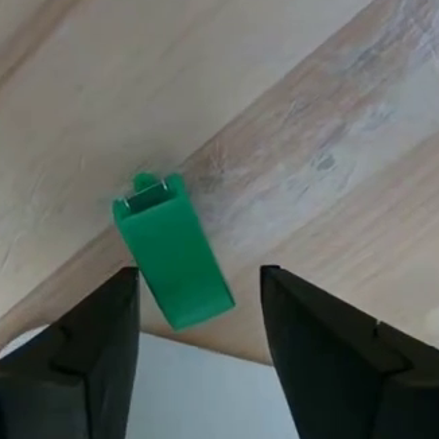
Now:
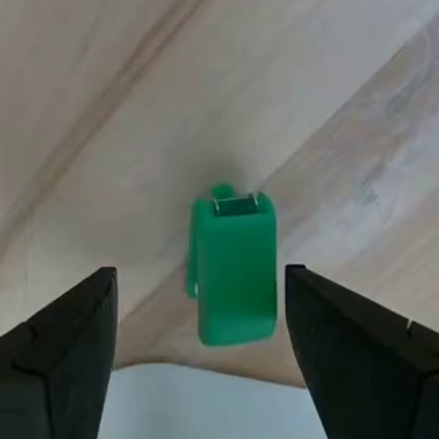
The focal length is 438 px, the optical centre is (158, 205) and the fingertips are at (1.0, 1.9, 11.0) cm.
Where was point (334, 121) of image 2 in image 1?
[300, 71]
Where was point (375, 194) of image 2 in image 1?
[332, 158]
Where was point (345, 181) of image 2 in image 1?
[304, 140]
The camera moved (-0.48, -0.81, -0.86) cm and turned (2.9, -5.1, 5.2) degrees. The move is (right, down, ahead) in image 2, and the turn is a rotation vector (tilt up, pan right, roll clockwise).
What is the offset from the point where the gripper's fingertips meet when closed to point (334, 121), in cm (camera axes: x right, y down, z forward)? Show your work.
Match in image 1: (300, 71)
Lens distortion: small
Without the rotation = (300, 71) rotated by (-2.9, 5.1, -5.2) degrees = (330, 77)
Shift in y = 77 - 121 = -44 px
Pixels from centre = 77 - 205 = -128 px
Depth = (focal length * move down - pixels from centre * move ahead) / shift = (438 * (-0.81) - (-128) * (-0.86)) / (-44) = (-354.78 - 110.08) / (-44) = -464.86 / (-44) = 10.6 cm
Right of the camera = (x - centre x) * depth / focal length = (334 - 158) * 10.6 / 438 = 4.3 cm
Down from the camera = (y - centre y) * depth / focal length = (121 - 205) * 10.6 / 438 = -2.0 cm
From the fingertips = (right, down, depth) - fingertips = (4.3, -2.0, 10.6) - (1.0, 1.9, 11.0) = (3.3, -3.9, -0.4) cm
If I closed now, would that point be between the fingertips? no
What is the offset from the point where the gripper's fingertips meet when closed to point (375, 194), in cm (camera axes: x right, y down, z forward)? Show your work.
Match in image 1: (332, 158)
Lens distortion: small
Without the rotation = (332, 158) rotated by (-2.9, 5.1, -5.2) degrees = (374, 161)
Shift in y = 161 - 194 = -33 px
Pixels from centre = 161 - 205 = -44 px
Depth = (focal length * move down - pixels from centre * move ahead) / shift = (438 * (-0.81) - (-44) * (-0.86)) / (-33) = (-354.78 - 37.84) / (-33) = -392.62 / (-33) = 11.9 cm
Right of the camera = (x - centre x) * depth / focal length = (375 - 158) * 11.9 / 438 = 5.9 cm
Down from the camera = (y - centre y) * depth / focal length = (194 - 205) * 11.9 / 438 = -0.3 cm
From the fingertips = (right, down, depth) - fingertips = (5.9, -0.3, 11.9) - (1.0, 1.9, 11.0) = (4.9, -2.2, 0.9) cm
If I closed now, would that point be between the fingertips? no
